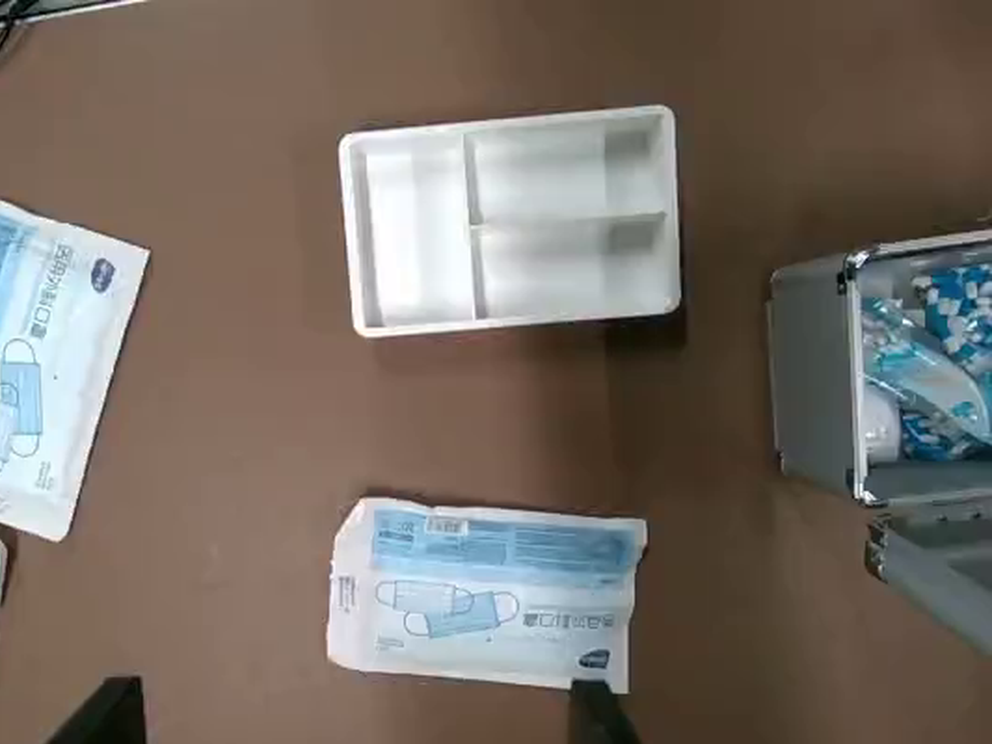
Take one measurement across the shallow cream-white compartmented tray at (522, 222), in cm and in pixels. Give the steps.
True span ≈ 23.4 cm
Edges: (347, 234), (676, 208)
Apparent span = √((676 − 347)² + (234 − 208)²) = 330 px
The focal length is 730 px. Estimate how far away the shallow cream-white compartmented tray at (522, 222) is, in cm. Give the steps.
Depth = focal length × true span / apparent span = 730 × 23.4 / 330 = 51.8 cm
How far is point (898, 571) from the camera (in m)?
0.414
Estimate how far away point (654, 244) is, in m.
0.536
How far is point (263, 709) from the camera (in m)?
0.605
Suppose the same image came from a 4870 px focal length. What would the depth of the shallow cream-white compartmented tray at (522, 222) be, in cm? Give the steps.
Depth = focal length × true span / apparent span = 4870 × 23.4 / 330 = 345.3 cm
